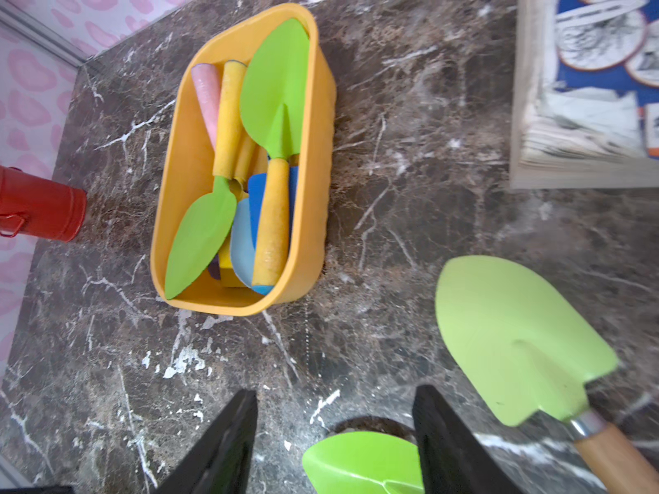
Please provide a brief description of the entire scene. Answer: A yellow-orange container filled with colourful toy-like shovels stands on a dark, marble-patterned surface, with further green shovels lying nearby. A red cylindrical object is at the left beside a pink patterned wall, and a stack of printed items is at the upper right. Two dark gripper fingers extend into view from the bottom.
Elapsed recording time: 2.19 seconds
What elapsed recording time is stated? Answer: The stated elapsed recording time is 2.19 seconds.
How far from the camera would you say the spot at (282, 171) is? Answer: 8.9 inches
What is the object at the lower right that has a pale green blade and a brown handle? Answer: A small shovel or trowel
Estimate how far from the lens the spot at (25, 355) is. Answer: 19.2 inches
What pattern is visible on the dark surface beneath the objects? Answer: Pale, marble-like veining
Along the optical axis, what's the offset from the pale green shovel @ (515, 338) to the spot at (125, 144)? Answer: 11.0 inches
